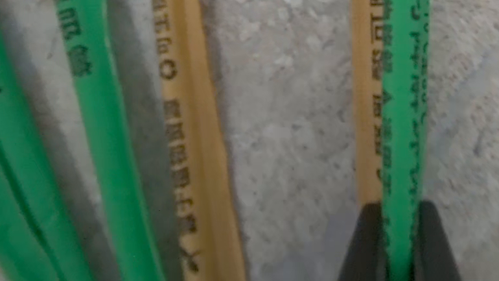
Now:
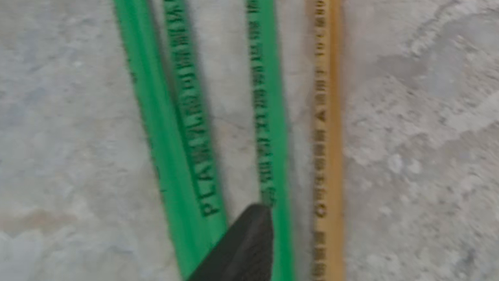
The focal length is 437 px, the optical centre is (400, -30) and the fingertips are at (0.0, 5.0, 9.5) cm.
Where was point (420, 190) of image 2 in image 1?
[335, 25]
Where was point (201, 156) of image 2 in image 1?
out of view
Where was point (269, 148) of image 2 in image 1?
out of view
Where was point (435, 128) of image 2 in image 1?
out of view
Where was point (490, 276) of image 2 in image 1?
[457, 131]
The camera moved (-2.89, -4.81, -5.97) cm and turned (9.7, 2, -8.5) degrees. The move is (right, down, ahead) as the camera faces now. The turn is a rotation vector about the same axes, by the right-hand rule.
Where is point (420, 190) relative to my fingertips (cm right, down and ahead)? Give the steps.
Match in image 1: (335, 25)
Lens distortion: small
With the camera's turn undone = (335, 25) rotated by (-9.7, -2, 8.5) degrees = (303, 91)
Parallax in x = 303 - 420 = -117 px
Pixels from centre = 303 - 400 = -97 px
Depth = (focal length * move right - pixels from centre * move ahead) / parallax = (437 * (-2.89) - (-97) * (-5.97)) / (-117) = (-1262.93 - 579.09) / (-117) = -1842.02 / (-117) = 15.7 cm
Right of the camera ~ 0.7 cm
Down from the camera ~ 7.4 cm
From the fingertips = (right, down, depth) - fingertips = (0.7, 7.4, 15.7) - (0.0, 5.0, 9.5) = (0.7, 2.4, 6.2) cm
If I closed now, would that point be between the fingertips? no
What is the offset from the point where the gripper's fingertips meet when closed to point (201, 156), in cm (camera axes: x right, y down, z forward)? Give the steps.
Match in image 1: out of view, so can't triangulate
Depth by eye ~ 14.6 cm
Right of the camera ~ -6.7 cm
Down from the camera ~ 5.8 cm
From the fingertips = (right, down, depth) - fingertips = (-6.7, 5.8, 14.6) - (0.0, 5.0, 9.5) = (-6.7, 0.8, 5.1) cm
If I closed now, would that point be between the fingertips? no
